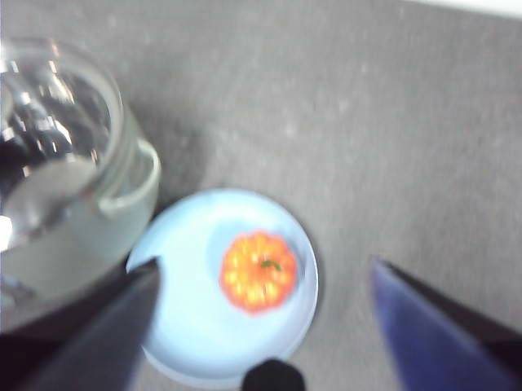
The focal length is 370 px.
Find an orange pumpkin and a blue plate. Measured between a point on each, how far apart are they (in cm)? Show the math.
Orange pumpkin: pixel (259, 265), depth ≈ 36.0 cm
Blue plate: pixel (204, 342), depth ≈ 37.5 cm
Gap across the image ≈ 9.9 cm
Depth gap = 37.5 − 36.0 = 1.5 cm
Straight-line distance = √(gap across the image² + depth gap²) = √(9.9² + 1.5²) = 10.0 cm
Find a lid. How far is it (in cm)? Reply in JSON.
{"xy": [60, 132], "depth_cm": 43.7}
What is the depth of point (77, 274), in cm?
35.1
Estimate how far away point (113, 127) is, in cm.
33.9
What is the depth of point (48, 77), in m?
0.39
